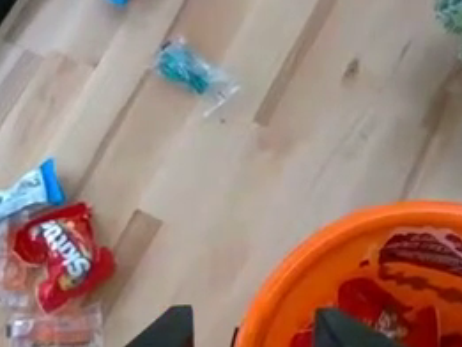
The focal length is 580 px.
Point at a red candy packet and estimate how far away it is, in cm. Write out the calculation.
Location: (53, 243)
Edges: (43, 214), (83, 294)
Apparent size = √((83 - 43)² + (294 - 214)²) = 89 px
Real size ≈ 6.4 cm
Depth = focal length · real size / apparent size = 580 · 6.4 / 89 = 41.7 cm
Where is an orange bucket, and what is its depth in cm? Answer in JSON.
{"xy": [459, 261], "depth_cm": 27.8}
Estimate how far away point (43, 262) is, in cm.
38.9
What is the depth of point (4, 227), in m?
0.40
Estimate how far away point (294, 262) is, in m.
0.25
